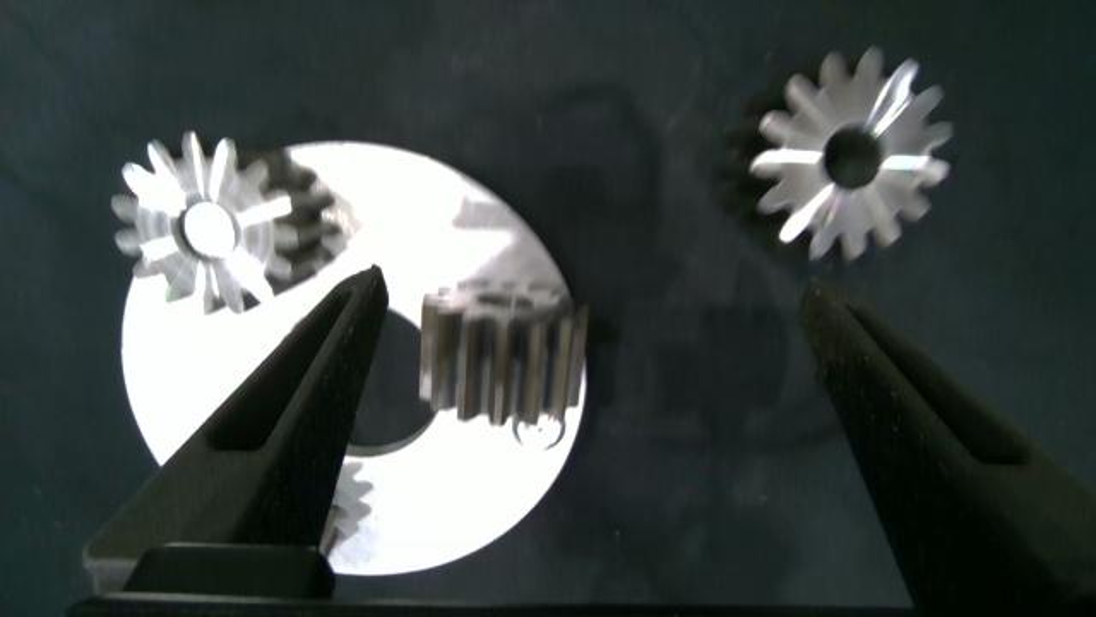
The smaller gear at column 504, row 331 measures 0.038 m across.
In this image, the depth of the smaller gear at column 504, row 331 is roughly 0.125 m.
The distance separating the larger gear at column 858, row 120 and the smaller gear at column 504, row 331 is roughly 0.101 m.
